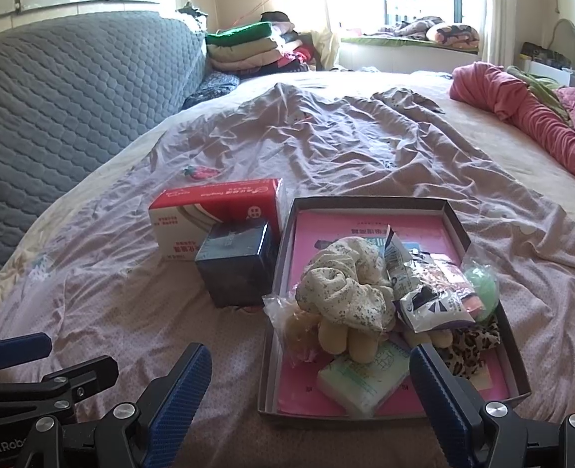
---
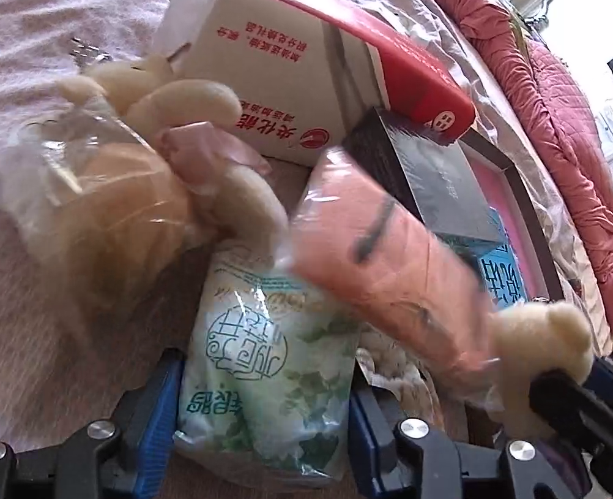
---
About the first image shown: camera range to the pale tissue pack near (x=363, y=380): 0.208 meters
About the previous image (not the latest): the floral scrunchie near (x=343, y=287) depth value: 0.191 meters
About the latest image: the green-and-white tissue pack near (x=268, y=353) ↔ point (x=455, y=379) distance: 0.067 meters
